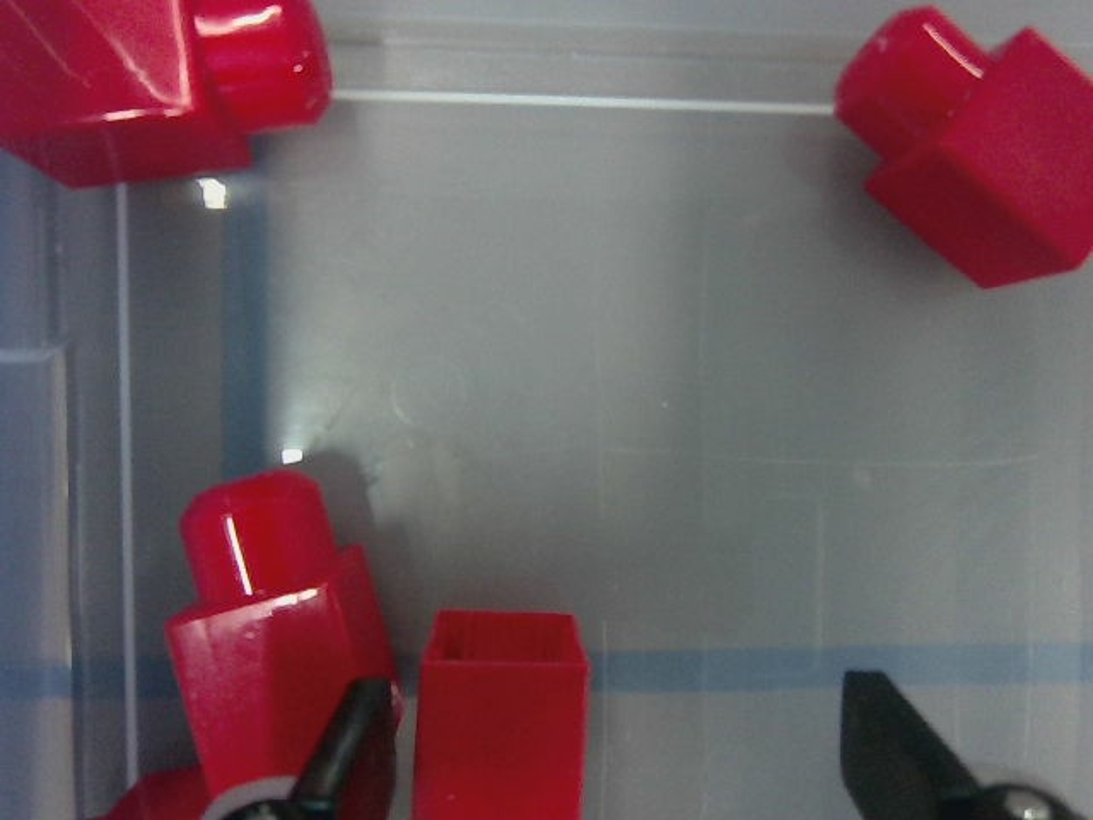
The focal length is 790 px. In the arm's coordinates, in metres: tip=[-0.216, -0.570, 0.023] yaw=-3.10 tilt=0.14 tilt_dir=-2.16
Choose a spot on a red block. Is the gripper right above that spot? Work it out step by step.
Red block: pixel (502, 692)
Where the gripper would land: (596, 659)
Error right in the picture: about -0.023 m
Error up in the picture: about 0.007 m (measured parallel to the ground, though from here the point appears below the landing spot)
Picture right, in the arm's axes = (cos(yaw), sin(yaw)) = (cos(-3.10), sin(-3.10)) = (-0.999, -0.042)
Picture up, in the arm's axes = (-sin(yaw), cos(yaw)) = (0.042, -0.999)
Move = error right * picture right + error up * picture up = -0.023 * (-0.999, -0.042) + 0.007 * (0.042, -0.999) = (0.023, -0.006) m
Target = tip + move = (-0.216, -0.570) + (0.023, -0.006) = (-0.193, -0.576) m
Distance to move = sqrt(0.023^2 + (-0.006)^2) = 0.024 m
Lined up (within 0.02 m)? 0.024 >= 0.02, so no
